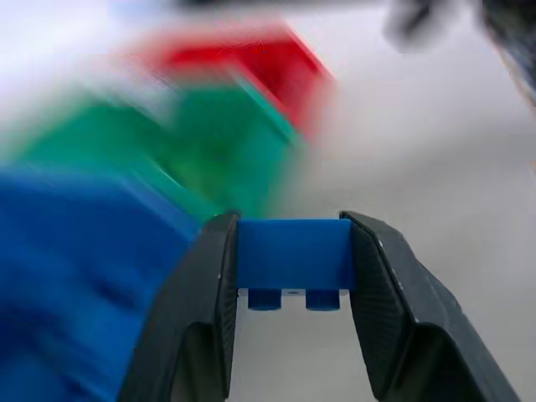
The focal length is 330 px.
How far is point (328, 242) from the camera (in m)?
0.092
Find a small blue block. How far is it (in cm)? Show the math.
Location: (294, 252)
Opposite edges: (296, 219), (296, 289)
Span in pixels = 289 − 219 = 70 px
Real span ≈ 1.9 cm
Distance from the camera = focal length × real span ÷ span in pixels = 330 × 1.9 ÷ 70 = 9.0 cm
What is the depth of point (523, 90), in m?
0.281
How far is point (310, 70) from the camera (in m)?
0.305
